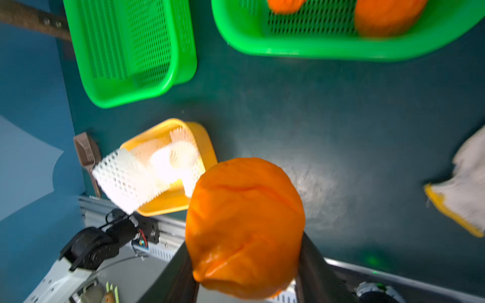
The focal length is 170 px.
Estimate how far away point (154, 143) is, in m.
0.380
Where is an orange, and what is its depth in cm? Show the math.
Position in the image: (245, 227)
Edges: (186, 218), (302, 236)
Span in the image = sqrt((302 - 186)**2 + (236 - 218)**2) = 117 px
Physical span ~ 5.3 cm
Depth = focal length * physical span / span in the image = 170 * 5.3 / 117 = 7.7 cm
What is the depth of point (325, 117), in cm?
27.6
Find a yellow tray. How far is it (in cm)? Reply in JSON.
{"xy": [172, 201], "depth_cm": 38.5}
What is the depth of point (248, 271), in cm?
6.6
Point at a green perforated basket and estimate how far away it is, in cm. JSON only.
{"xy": [134, 43], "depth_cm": 41.3}
